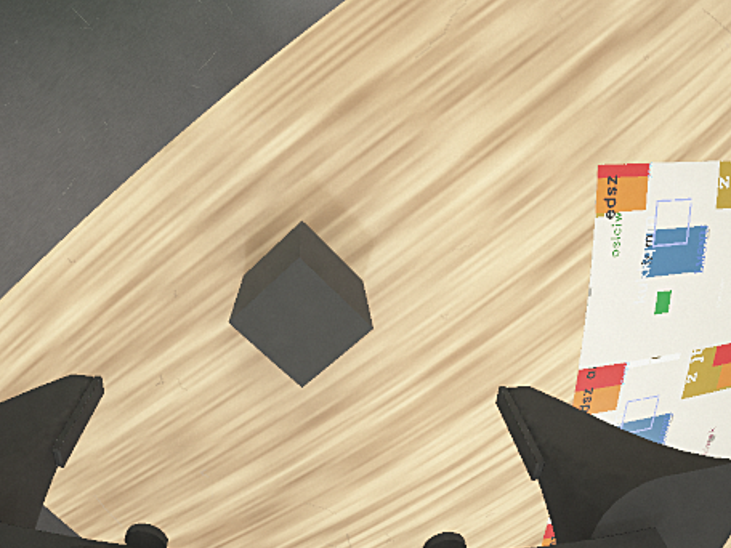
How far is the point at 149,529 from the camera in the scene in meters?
0.056

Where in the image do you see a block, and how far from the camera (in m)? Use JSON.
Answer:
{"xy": [302, 305], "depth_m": 0.154}

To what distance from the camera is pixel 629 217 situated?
7.60 inches

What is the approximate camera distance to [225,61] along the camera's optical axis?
3.148ft

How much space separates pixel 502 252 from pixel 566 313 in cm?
3.7

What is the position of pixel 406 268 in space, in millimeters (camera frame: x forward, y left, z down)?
(192, -14, -2)

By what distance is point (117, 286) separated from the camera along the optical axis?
0.609 ft

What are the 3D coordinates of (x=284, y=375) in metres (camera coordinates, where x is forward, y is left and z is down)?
(0.203, 0.029, 0.037)

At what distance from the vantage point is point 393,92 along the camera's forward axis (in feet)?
0.562

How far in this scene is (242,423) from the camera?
0.686 feet

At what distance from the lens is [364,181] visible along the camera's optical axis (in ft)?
0.592

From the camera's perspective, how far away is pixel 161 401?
8.00 inches
